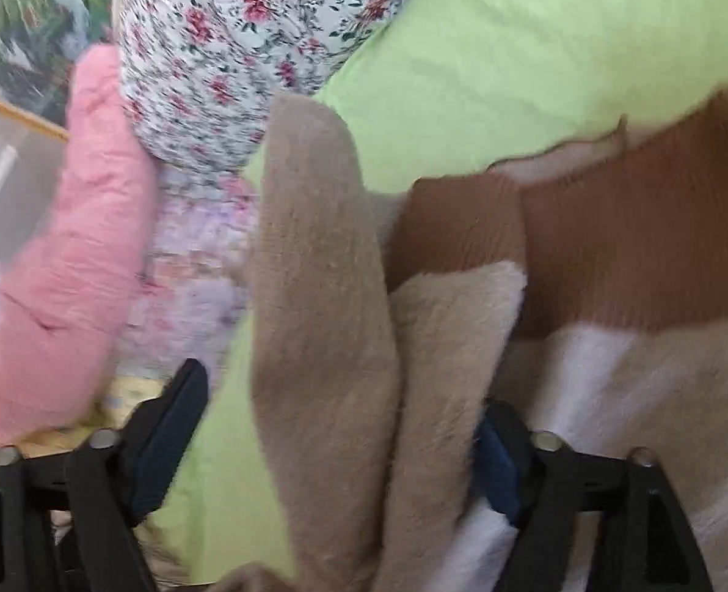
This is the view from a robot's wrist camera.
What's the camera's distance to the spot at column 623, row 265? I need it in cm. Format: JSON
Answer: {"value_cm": 12.0}
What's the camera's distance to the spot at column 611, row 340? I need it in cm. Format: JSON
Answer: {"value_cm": 11.6}
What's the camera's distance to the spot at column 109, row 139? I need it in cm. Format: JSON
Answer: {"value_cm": 56.8}
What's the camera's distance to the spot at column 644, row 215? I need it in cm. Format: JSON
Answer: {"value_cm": 11.6}
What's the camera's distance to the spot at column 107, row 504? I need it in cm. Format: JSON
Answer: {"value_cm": 5.5}
